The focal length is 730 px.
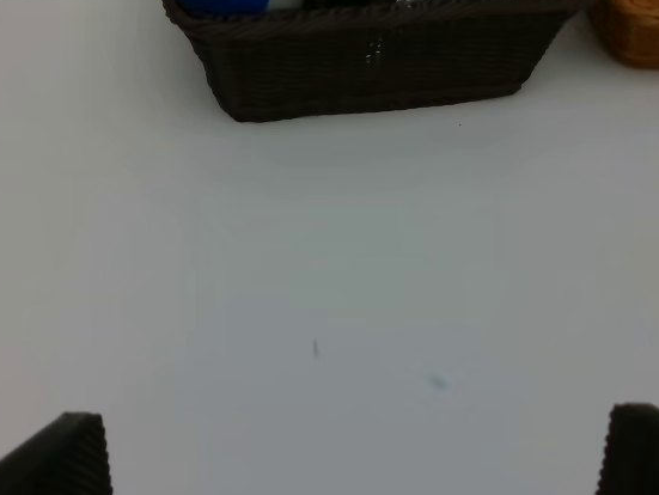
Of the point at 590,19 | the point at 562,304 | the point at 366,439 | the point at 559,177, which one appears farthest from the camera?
the point at 590,19

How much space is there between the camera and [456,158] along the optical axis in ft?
1.72

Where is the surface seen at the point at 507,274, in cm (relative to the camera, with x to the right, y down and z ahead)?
(11.3, 1.7, 46.2)

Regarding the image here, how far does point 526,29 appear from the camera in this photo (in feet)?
1.65

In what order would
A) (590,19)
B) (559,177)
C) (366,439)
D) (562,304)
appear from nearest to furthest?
(366,439) < (562,304) < (559,177) < (590,19)

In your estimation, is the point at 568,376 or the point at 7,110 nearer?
the point at 568,376

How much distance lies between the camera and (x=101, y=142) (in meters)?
0.51

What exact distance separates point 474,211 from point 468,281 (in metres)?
0.06

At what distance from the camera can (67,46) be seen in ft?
1.88

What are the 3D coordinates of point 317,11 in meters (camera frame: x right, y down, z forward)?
(-0.008, -0.150, 0.463)

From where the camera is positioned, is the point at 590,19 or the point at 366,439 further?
the point at 590,19

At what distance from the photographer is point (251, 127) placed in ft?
1.74

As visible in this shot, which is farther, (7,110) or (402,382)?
(7,110)

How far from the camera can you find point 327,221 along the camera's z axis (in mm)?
481

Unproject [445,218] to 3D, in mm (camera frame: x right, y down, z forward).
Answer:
(78, -20, 488)

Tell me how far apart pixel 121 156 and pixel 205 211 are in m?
0.08

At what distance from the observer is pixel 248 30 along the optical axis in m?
0.45

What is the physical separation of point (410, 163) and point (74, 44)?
0.28 m

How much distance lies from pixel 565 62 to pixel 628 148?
9.9 cm

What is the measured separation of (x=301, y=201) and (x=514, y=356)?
171 millimetres

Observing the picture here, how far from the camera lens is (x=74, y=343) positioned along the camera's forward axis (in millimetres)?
415

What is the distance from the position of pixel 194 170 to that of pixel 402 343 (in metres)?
0.19

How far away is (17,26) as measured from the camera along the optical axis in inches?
22.94
